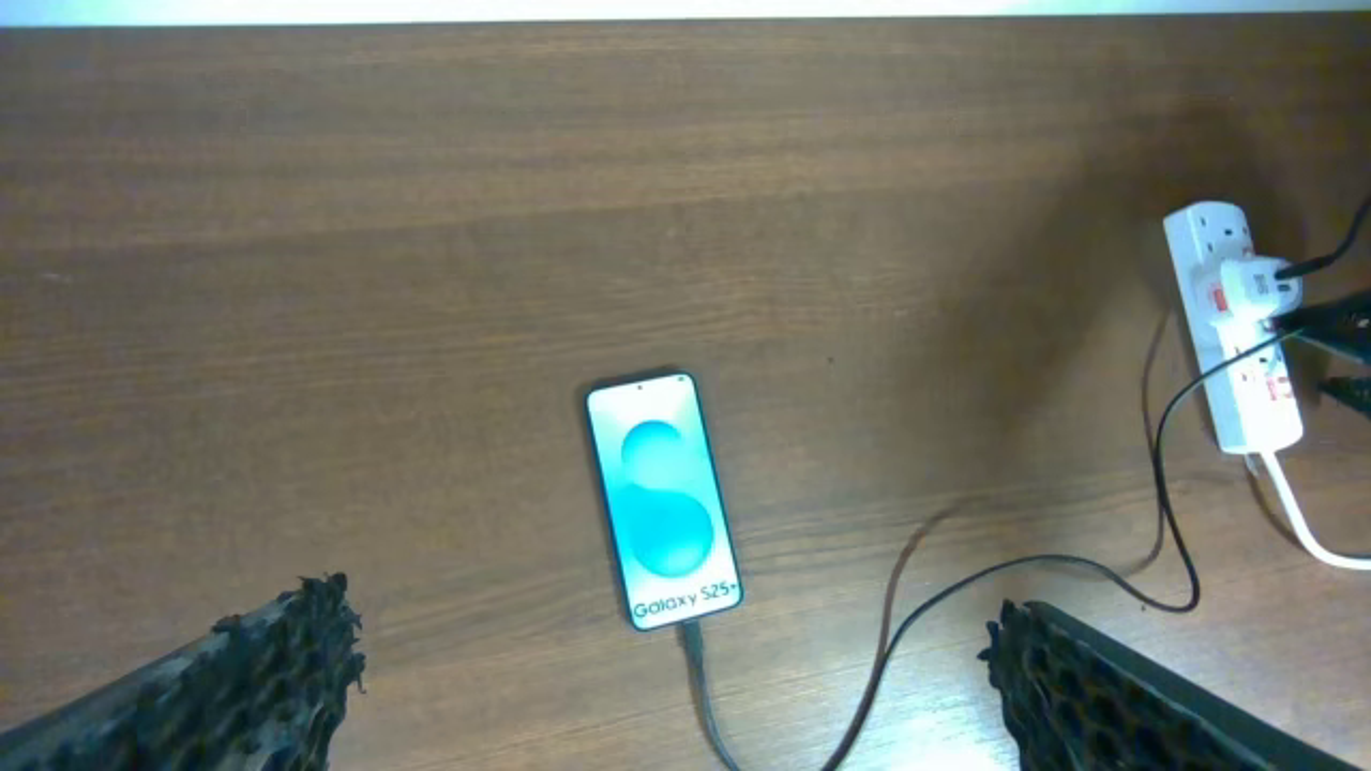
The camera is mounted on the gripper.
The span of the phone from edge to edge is 75 millimeters.
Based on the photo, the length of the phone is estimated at 159 millimeters.
